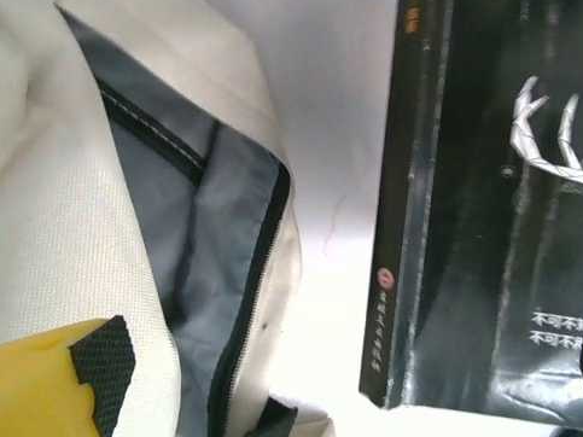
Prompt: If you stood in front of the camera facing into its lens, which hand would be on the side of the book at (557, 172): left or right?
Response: left

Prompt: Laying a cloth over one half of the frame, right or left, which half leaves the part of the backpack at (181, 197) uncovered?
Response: right

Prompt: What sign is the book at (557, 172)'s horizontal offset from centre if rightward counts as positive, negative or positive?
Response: positive

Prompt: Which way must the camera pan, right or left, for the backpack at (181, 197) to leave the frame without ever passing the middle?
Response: right

